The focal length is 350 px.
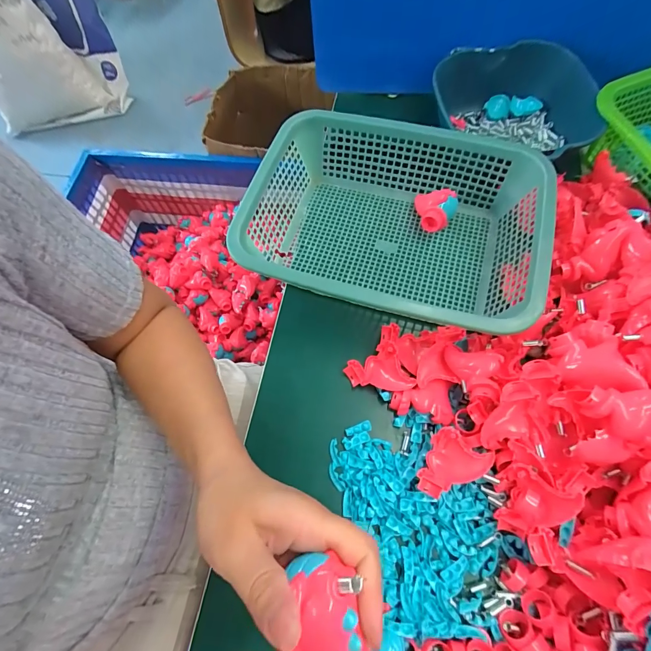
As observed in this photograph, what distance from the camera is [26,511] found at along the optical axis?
0.719ft

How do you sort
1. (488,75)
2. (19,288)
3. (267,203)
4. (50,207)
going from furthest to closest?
(488,75) > (267,203) > (50,207) > (19,288)

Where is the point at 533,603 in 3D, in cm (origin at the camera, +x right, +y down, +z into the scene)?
(19.2, 25.6, 32.4)

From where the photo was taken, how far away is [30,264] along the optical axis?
209 mm

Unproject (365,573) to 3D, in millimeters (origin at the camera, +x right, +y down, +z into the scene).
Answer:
(21, 132, 186)

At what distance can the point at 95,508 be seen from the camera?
0.307 metres

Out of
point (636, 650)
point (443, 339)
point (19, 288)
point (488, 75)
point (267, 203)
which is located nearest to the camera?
point (19, 288)

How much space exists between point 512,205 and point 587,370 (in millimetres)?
254

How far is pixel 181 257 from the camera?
3.301 ft

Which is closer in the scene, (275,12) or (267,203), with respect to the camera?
(267,203)

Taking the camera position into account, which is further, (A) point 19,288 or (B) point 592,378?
(B) point 592,378

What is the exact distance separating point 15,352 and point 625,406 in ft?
1.429

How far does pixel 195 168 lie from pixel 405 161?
754 mm

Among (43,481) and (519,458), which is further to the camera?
(519,458)

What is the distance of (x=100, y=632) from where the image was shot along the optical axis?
315 mm

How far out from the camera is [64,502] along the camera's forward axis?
0.814 ft

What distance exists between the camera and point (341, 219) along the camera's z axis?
1.744 ft

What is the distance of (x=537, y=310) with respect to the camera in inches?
13.62

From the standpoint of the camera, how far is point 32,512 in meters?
0.223

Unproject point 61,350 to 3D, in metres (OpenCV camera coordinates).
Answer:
(-0.173, 0.016, 0.230)

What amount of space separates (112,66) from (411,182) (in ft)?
5.952

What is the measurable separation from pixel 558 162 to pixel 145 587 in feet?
2.240

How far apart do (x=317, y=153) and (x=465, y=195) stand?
22.2 cm
